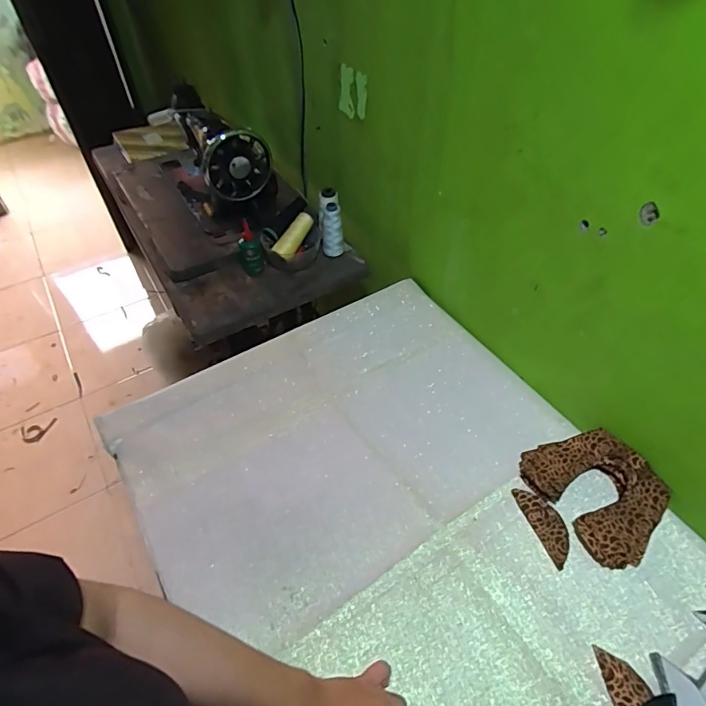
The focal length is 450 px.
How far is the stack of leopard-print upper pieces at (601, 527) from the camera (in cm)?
61.7
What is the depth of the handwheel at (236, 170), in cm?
90.1
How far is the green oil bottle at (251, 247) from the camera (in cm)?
92.5
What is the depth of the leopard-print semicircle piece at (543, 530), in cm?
60.5
